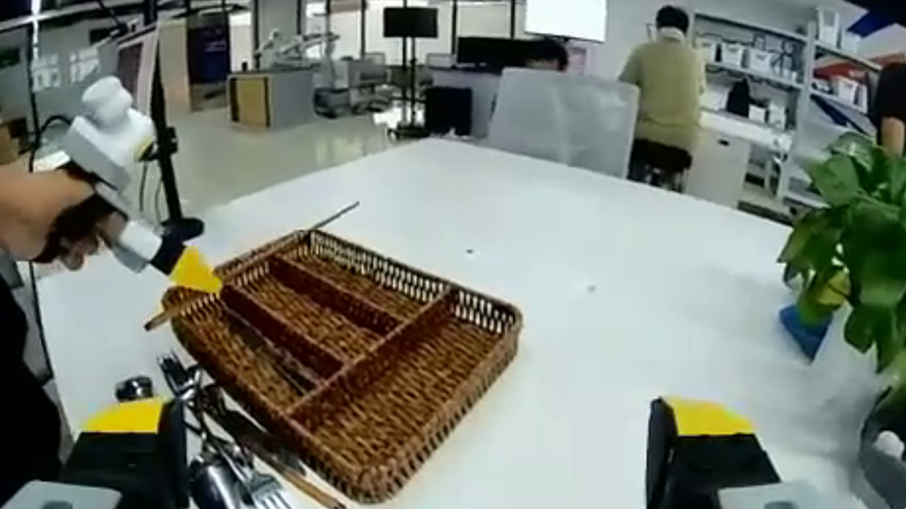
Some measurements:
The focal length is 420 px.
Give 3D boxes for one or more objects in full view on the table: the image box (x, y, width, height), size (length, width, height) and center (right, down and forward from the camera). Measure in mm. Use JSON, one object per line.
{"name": "brown wicker basket", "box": [165, 230, 358, 273], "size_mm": [374, 268, 49], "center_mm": [-137, 79, 434]}

